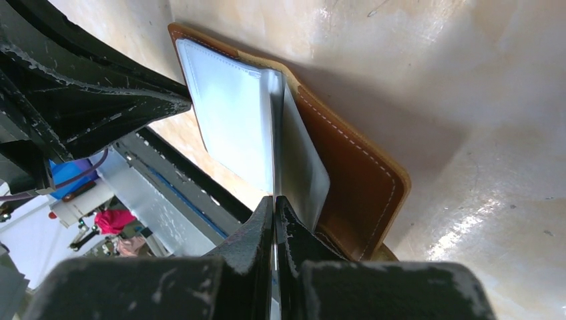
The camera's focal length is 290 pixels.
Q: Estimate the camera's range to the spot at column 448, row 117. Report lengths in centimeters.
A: 9.4 centimeters
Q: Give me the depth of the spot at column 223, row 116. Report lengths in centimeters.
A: 17.4 centimeters
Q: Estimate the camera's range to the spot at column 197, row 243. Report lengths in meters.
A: 0.474 meters
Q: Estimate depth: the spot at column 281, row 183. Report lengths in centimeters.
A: 16.4 centimeters
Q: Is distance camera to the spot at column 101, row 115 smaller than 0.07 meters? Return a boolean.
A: false
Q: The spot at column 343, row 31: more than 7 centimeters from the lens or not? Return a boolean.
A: true
